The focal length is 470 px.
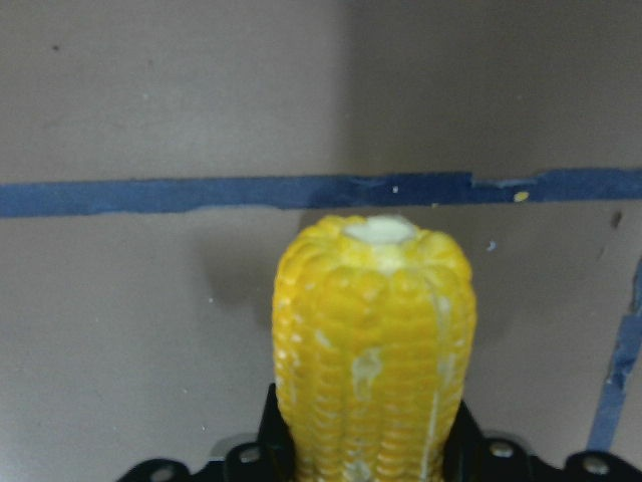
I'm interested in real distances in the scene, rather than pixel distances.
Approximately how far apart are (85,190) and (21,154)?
0.02 metres

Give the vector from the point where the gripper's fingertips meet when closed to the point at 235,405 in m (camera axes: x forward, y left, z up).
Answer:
(0.004, 0.044, 0.000)

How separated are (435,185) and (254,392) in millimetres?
93

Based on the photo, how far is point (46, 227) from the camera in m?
0.14

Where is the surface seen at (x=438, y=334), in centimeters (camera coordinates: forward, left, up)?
(10.3, -2.6, -2.0)

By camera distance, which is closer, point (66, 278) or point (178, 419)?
point (66, 278)

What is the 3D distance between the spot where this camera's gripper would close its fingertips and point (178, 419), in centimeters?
6.5

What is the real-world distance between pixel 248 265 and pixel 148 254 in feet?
0.10

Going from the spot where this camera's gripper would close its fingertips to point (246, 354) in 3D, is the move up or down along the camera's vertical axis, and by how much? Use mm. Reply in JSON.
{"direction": "up", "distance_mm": 20}

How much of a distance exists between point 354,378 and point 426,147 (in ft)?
0.22

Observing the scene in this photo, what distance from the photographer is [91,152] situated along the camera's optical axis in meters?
0.13

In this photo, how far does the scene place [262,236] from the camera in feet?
0.46

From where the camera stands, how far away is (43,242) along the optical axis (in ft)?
0.45

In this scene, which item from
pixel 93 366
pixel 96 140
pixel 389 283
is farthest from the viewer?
pixel 93 366

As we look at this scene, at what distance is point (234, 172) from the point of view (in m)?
0.13

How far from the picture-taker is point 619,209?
0.470ft

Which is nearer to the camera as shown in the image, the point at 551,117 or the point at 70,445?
the point at 551,117

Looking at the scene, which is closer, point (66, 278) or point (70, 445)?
point (66, 278)

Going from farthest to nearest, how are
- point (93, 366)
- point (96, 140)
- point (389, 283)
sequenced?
point (93, 366), point (96, 140), point (389, 283)

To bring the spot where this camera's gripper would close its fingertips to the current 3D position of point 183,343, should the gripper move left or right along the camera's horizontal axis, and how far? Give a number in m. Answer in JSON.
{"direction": "left", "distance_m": 0.059}

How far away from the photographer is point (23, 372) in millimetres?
154

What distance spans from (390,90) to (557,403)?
13.0 cm

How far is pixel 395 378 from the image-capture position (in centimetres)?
10.4

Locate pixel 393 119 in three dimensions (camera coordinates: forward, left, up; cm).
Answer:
(12.9, -1.9, 3.4)

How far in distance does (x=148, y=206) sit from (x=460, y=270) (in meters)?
0.09

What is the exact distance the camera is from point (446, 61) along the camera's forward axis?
0.405 ft

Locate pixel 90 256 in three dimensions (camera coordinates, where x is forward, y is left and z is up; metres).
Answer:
(0.140, 0.070, -0.004)
